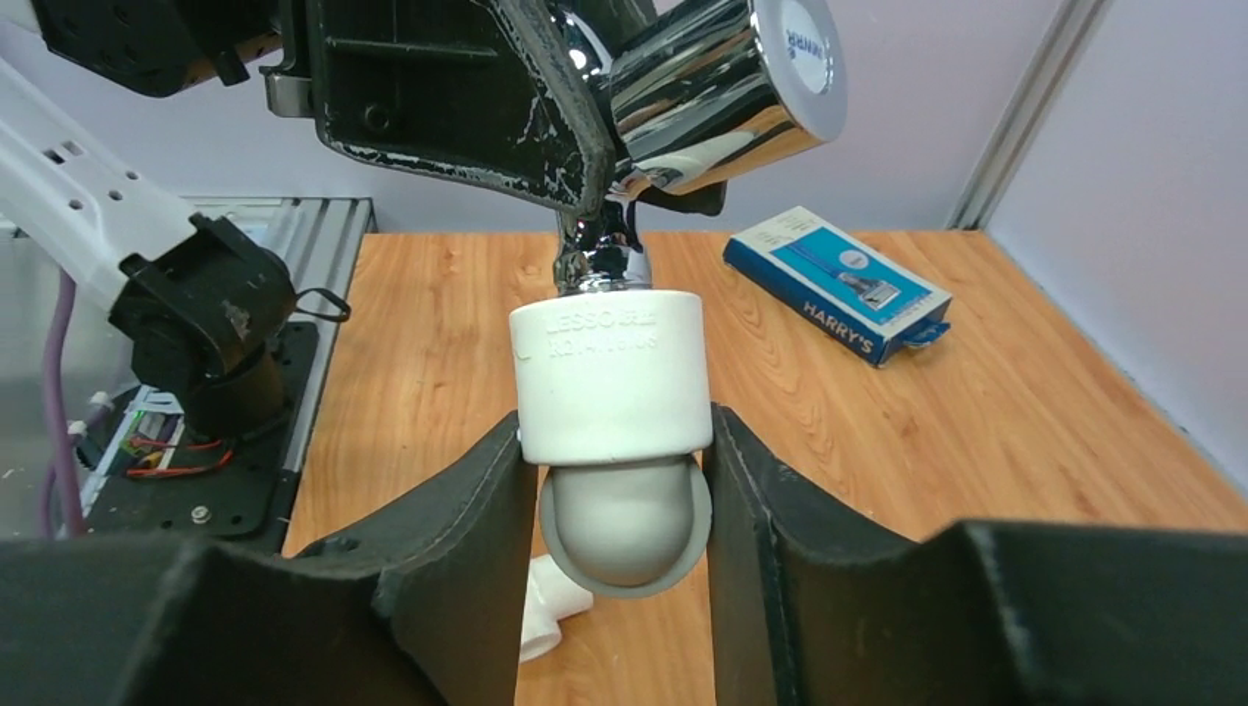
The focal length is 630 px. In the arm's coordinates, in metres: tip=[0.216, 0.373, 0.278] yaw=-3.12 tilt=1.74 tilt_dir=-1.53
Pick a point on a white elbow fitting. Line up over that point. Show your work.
White elbow fitting: at (610, 386)
Going straight down, the gripper lands at: (592, 425)
Offset right in the picture: about 0.002 m
Offset up in the picture: about -0.021 m (measured in the arm's xy plane; from this camera angle, the point appears above the landing spot)
Picture right, in the arm's axes = (cos(yaw), sin(yaw)) = (cos(-3.12), sin(-3.12)) = (-1.000, -0.022)
Picture up, in the arm's axes = (-sin(yaw), cos(yaw)) = (0.022, -1.000)
Move = offset right * picture right + offset up * picture up = 0.002 * (-1.000, -0.022) + (-0.021) * (0.022, -1.000) = (-0.002, 0.021) m
New position = tip + move = (0.216, 0.373) + (-0.002, 0.021) = (0.214, 0.394) m
Distance to move = sqrt((-0.002)^2 + 0.021^2) = 0.021 m
Lined up before moving (within 0.02 m)? 0.021 >= 0.02, so no
